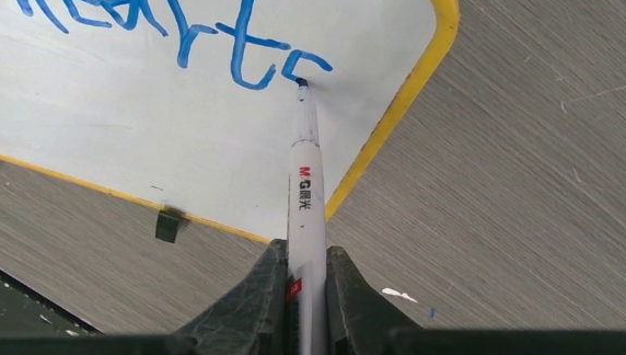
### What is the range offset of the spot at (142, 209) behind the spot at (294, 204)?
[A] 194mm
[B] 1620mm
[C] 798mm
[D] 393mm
[A]

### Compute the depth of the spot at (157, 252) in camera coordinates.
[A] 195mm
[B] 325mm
[B]

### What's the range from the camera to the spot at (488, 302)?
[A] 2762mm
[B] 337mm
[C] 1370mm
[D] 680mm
[B]

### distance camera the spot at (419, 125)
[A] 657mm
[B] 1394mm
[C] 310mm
[C]

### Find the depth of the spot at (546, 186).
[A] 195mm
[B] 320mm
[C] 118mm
[B]

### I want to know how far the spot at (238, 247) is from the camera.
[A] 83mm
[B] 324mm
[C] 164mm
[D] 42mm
[B]

